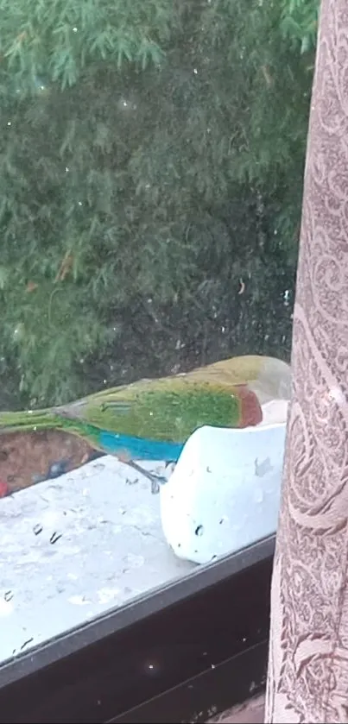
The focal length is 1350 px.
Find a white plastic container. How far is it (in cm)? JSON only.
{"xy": [224, 491], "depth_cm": 90.8}
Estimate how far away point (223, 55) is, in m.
0.804
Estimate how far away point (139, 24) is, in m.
0.766
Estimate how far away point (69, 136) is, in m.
0.769
